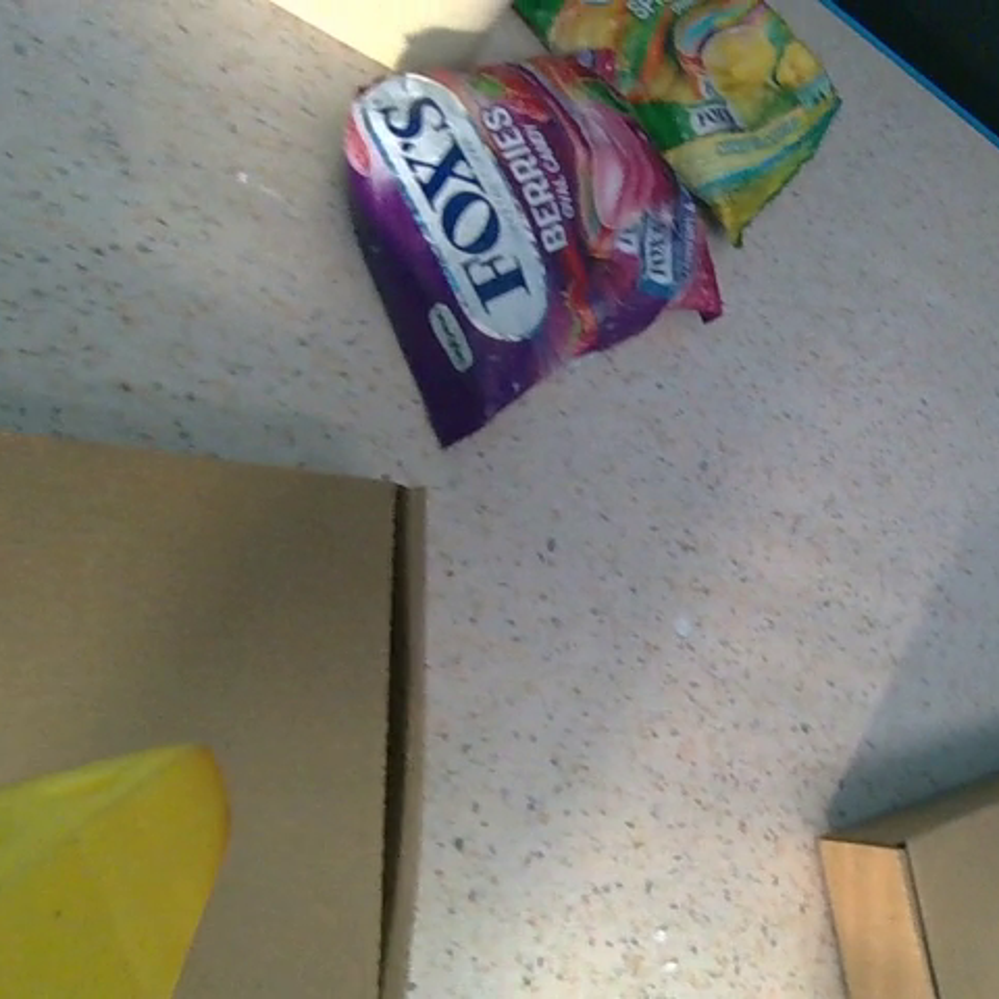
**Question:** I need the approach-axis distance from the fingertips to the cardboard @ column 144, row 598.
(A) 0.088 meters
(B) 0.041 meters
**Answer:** (A)

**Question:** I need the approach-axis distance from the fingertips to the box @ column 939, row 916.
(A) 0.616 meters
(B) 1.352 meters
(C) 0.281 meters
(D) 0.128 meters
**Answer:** (D)

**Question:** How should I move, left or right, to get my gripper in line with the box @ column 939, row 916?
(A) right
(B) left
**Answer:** (A)

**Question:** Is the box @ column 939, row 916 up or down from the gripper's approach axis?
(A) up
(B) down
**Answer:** (B)

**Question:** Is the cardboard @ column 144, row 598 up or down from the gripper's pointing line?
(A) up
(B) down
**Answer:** (B)

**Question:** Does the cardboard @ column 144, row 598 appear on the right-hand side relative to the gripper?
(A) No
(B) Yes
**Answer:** (A)

